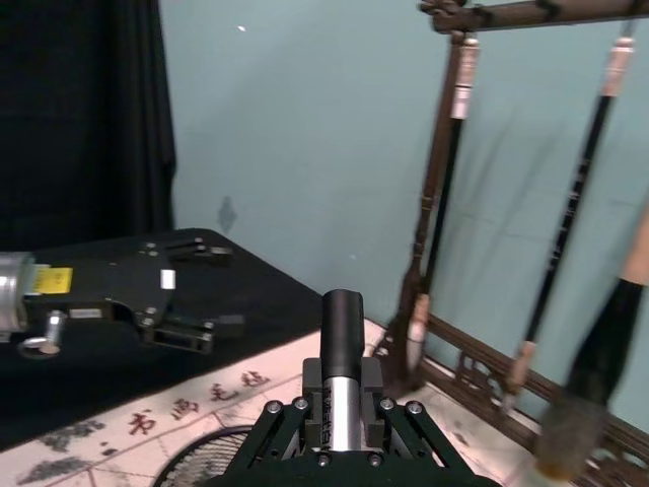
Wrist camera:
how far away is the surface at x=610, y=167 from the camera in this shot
31.4 cm from the camera.
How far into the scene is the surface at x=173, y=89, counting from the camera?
About 82.7 cm.
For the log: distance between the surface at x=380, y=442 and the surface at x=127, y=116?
The distance is about 86.5 cm.
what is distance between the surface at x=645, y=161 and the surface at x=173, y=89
I'd say 80.7 cm.
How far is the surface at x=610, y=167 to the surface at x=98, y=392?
Around 48.5 cm, point to point.
